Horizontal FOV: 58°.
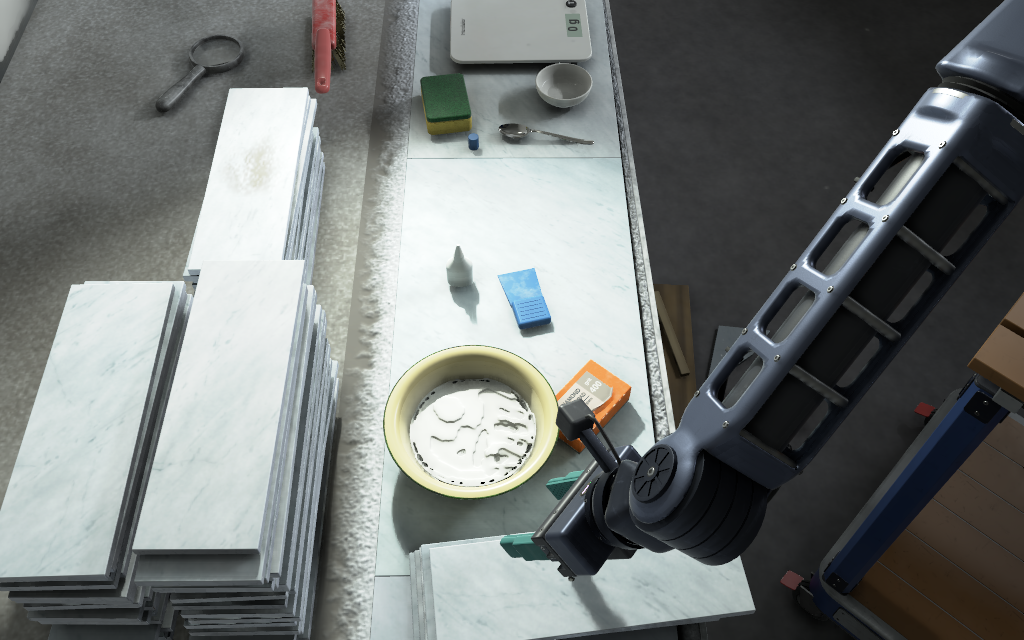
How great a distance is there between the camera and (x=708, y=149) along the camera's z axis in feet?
7.95

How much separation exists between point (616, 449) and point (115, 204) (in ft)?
2.71

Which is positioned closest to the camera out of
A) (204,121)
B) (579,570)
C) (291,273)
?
(579,570)

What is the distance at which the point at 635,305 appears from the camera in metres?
1.15

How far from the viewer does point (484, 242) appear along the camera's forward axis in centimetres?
120.9

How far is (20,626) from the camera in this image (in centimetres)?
91.8

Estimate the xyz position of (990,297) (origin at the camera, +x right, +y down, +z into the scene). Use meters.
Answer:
(1.118, -0.053, 2.138)

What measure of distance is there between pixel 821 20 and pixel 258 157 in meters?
2.17

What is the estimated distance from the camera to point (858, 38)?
270.4 centimetres

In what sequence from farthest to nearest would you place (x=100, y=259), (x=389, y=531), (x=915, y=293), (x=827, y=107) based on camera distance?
(x=827, y=107), (x=915, y=293), (x=100, y=259), (x=389, y=531)

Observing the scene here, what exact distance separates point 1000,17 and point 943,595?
122.3 cm

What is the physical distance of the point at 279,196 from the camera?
42.41 inches

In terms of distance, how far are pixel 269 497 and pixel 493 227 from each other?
0.56 metres

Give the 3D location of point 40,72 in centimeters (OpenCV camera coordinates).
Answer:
(-73.1, -38.4, 141.8)

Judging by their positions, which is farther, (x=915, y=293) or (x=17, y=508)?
(x=915, y=293)

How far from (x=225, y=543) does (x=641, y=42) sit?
2267 millimetres

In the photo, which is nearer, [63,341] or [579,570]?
[579,570]

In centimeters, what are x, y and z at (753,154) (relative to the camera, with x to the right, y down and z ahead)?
(63.7, -43.6, 241.2)

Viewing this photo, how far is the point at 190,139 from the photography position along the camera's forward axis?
1.33 meters

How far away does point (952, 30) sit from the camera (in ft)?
8.96

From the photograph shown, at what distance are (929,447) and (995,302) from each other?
44.55 inches

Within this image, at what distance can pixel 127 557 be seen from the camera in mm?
798
